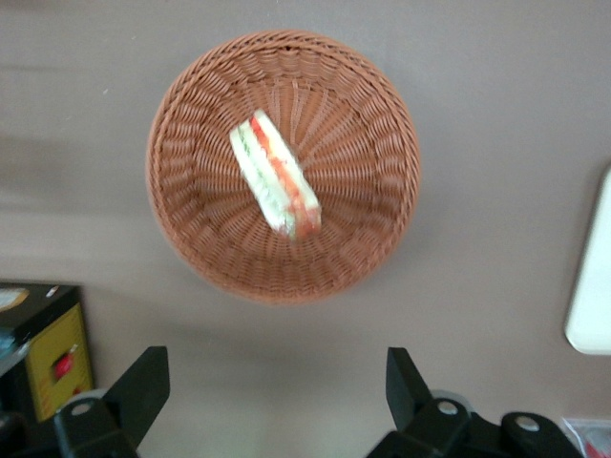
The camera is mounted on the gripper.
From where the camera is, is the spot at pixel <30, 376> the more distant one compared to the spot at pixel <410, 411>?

Yes.

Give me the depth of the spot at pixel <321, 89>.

About 41.1 cm.

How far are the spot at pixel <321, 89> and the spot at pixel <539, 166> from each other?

About 27.7 cm.

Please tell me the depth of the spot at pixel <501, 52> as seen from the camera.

About 40.6 cm.

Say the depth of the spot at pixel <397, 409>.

About 12.8 cm.

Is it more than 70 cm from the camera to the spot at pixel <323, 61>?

No.

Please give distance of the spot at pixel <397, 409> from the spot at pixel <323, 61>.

About 34.3 cm.

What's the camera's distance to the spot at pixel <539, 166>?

About 44.1 cm.

